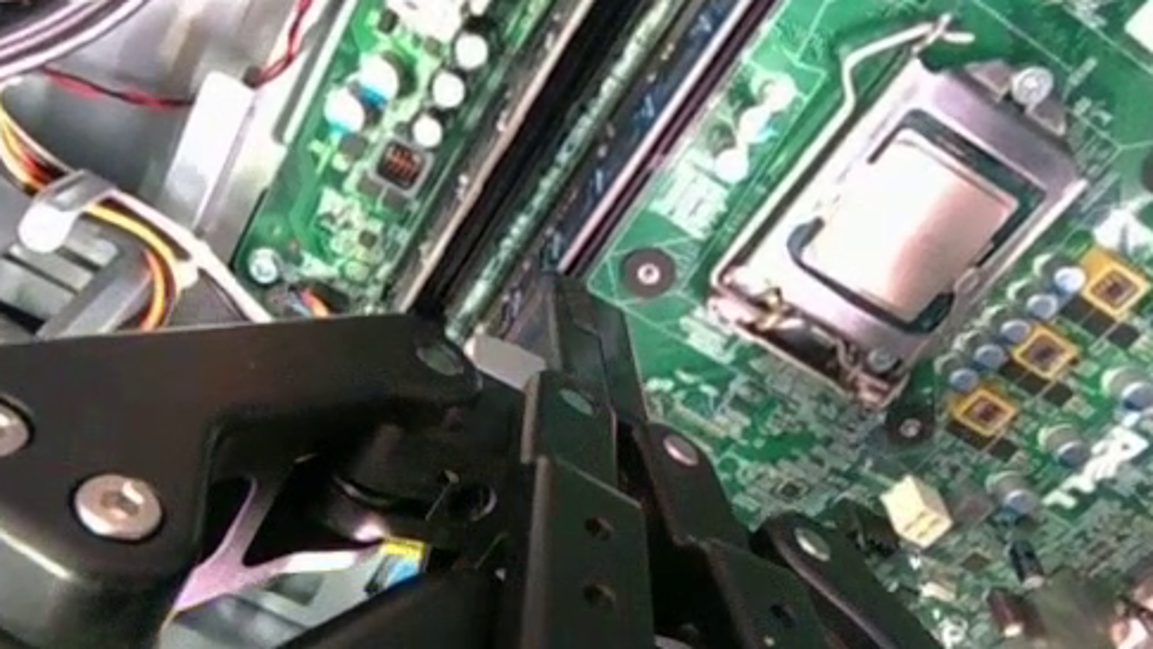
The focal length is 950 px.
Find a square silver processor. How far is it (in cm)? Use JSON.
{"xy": [890, 224], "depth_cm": 19.1}
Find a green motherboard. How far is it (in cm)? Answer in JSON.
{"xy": [937, 276], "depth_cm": 19.7}
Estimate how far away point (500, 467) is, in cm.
11.5
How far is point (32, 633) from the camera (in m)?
0.071
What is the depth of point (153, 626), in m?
0.076
